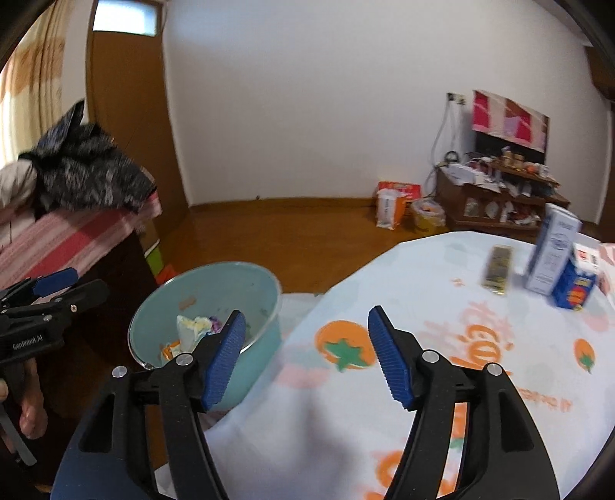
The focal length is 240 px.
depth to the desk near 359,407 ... 16 centimetres.
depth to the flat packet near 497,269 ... 27 centimetres.
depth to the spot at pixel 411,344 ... 8 centimetres.
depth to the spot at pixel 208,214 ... 217 centimetres.
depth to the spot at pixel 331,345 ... 21 centimetres.
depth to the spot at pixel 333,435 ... 14 centimetres.
